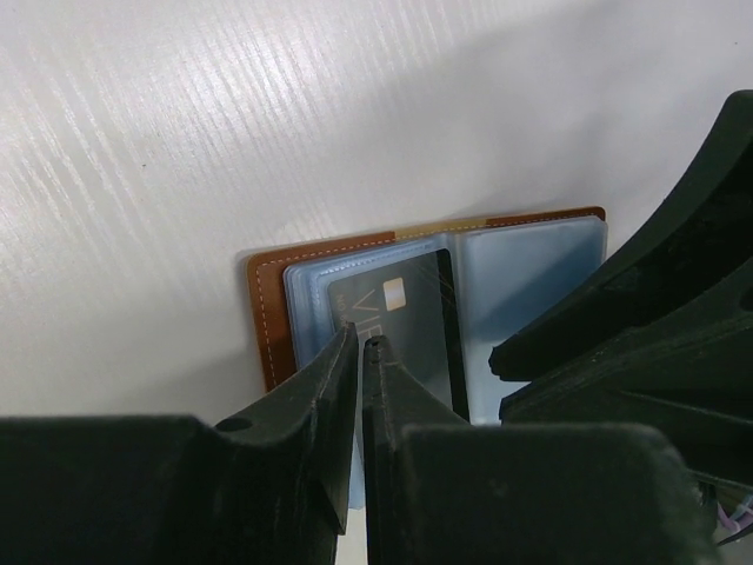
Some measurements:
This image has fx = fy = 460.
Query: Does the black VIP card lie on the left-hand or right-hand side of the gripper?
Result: right
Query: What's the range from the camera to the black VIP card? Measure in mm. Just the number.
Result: 173
